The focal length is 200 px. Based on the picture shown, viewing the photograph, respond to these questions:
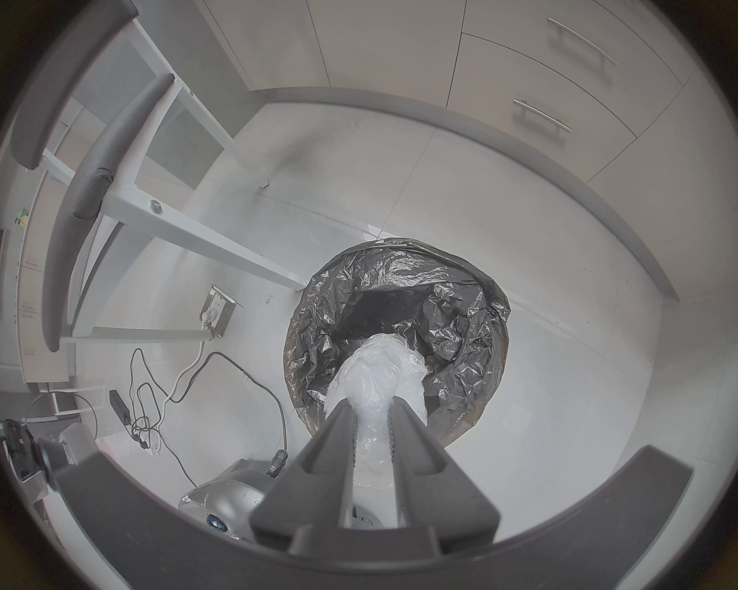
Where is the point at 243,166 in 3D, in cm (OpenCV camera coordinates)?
(-34.4, -35.5, 43.3)

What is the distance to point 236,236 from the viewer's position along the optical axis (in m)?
0.53

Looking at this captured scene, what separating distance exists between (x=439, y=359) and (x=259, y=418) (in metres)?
0.51

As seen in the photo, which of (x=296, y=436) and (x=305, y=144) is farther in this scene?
(x=305, y=144)

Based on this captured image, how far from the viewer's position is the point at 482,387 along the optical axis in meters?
0.17

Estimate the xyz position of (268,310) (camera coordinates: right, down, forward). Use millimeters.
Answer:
(-257, 40, 478)

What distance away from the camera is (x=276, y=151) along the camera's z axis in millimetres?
565

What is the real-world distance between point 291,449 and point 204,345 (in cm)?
39.3

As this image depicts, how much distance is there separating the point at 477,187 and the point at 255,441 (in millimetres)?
942

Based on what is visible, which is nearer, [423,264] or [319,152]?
[423,264]

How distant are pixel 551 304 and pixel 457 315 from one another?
0.45m

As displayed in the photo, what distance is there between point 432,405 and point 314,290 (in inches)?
6.83

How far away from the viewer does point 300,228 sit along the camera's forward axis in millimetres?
507

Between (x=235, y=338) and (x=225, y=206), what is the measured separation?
447mm

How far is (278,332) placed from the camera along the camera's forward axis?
468 millimetres

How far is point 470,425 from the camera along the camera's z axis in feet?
0.58

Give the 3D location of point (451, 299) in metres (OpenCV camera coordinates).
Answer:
(0.079, 0.004, 0.182)

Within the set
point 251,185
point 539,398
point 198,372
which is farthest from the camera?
point 251,185

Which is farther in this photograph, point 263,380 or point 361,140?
point 361,140

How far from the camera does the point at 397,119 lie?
53.5 centimetres

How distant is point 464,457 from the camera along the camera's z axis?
0.38m

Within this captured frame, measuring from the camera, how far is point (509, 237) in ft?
1.47

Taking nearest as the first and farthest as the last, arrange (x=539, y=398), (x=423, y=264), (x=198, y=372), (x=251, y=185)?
(x=423, y=264) < (x=539, y=398) < (x=198, y=372) < (x=251, y=185)
